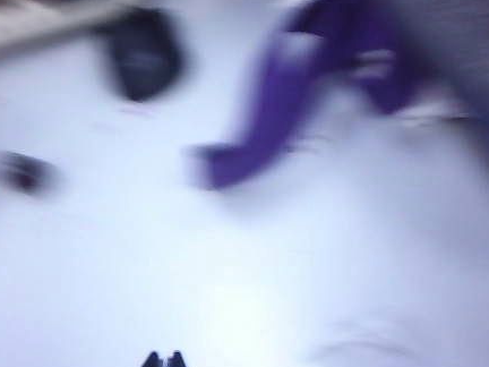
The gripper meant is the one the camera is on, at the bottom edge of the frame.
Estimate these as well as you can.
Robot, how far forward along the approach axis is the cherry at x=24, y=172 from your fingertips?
about 21.9 centimeters
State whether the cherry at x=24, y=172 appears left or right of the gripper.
left
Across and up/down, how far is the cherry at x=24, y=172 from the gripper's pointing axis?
left: 12.0 centimeters / down: 10.5 centimeters
